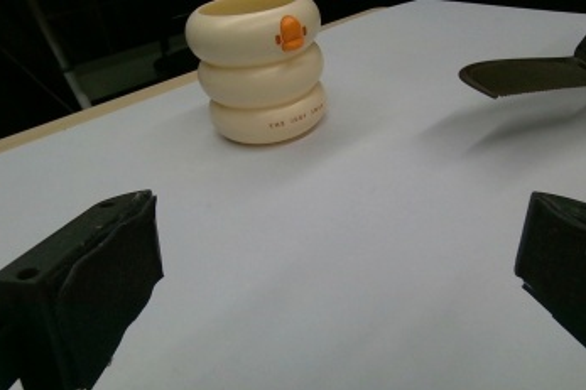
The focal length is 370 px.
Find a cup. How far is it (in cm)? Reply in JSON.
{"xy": [249, 36], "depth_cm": 24.6}
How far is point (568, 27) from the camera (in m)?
0.471
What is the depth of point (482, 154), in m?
0.268
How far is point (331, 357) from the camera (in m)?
0.160
